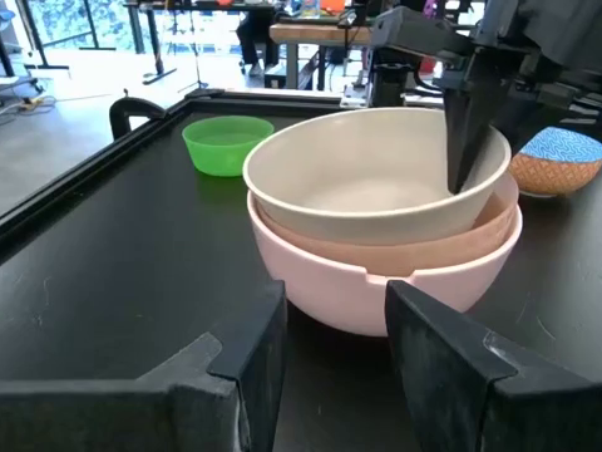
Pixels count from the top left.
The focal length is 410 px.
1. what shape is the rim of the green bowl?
the green bowl's rim is round.
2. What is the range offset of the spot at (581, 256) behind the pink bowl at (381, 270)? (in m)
0.153 m
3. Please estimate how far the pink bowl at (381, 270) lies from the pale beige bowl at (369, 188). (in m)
0.139 m
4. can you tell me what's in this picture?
a black gripper is holding the rim of a cream bowl stacked in pinkish bowls on a black table, with a green bowl and a patterned bowl nearby.
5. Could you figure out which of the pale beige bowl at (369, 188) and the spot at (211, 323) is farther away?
The pale beige bowl at (369, 188)
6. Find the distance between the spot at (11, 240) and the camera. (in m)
0.374 m
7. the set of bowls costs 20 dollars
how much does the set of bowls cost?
20 dollars
